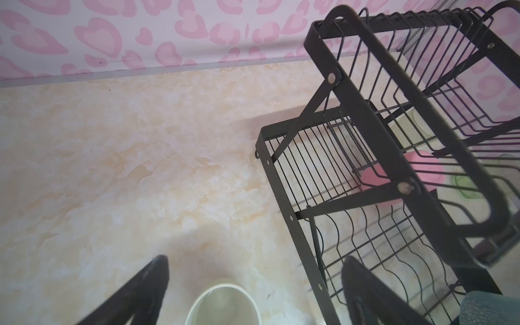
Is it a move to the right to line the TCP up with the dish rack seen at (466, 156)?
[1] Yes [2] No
1
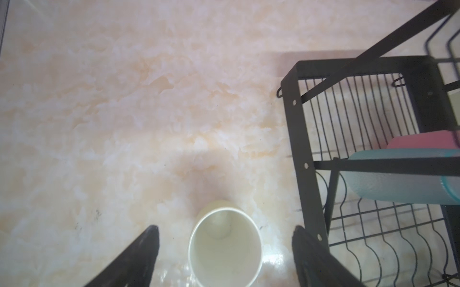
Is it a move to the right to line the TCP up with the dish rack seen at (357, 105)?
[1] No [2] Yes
2
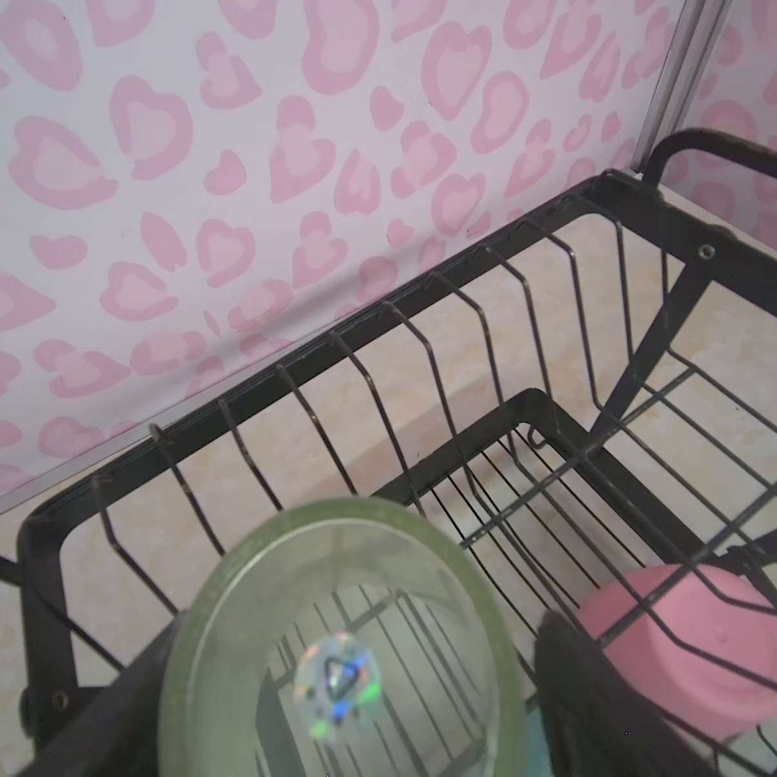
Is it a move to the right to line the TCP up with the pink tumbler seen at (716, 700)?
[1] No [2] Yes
2
